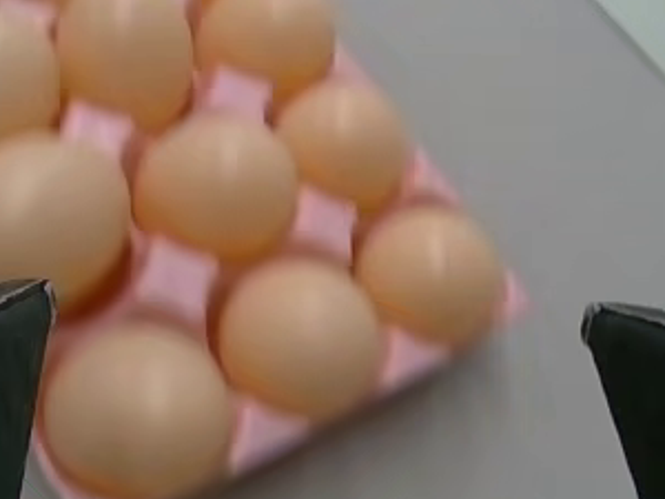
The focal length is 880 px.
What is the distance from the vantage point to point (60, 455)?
183 millimetres

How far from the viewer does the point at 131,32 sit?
0.237 meters

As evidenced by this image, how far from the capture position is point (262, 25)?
0.260 meters

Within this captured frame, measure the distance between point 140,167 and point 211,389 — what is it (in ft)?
0.227

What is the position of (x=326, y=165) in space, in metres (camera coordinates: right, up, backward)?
(-0.002, 0.023, -0.241)

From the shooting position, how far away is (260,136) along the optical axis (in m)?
0.227

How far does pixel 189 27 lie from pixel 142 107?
0.108 ft

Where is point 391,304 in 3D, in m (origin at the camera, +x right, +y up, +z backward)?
(0.015, -0.014, -0.225)

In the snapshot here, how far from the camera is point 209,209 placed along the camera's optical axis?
21.7 cm

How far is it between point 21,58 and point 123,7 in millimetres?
35

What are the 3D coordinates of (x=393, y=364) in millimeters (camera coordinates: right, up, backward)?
(15, -29, -219)

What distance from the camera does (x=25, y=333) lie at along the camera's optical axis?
9.0cm

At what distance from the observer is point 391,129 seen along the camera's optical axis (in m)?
0.250

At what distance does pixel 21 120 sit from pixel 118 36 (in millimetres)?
38

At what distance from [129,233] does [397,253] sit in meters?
0.069

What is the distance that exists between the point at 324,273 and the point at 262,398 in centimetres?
3.4

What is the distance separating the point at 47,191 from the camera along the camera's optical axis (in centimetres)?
19.4

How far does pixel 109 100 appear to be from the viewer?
0.770 ft
